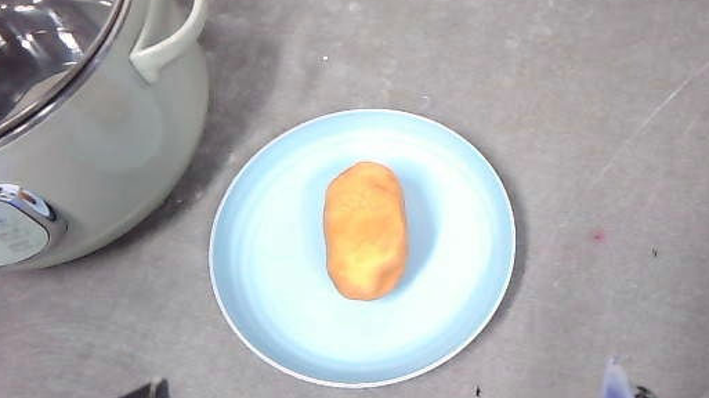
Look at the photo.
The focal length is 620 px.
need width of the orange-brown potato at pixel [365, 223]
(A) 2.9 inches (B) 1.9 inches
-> B
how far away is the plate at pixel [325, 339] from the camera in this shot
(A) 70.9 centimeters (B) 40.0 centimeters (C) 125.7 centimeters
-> B
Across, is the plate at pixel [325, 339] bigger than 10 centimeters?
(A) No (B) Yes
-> B
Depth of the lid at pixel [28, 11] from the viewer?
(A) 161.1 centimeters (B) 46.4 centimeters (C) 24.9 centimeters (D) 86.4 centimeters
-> B
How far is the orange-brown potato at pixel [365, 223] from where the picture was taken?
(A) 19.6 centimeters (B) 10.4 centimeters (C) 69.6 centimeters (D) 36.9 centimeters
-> D
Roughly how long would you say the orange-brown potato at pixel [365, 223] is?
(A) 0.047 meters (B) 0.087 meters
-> B
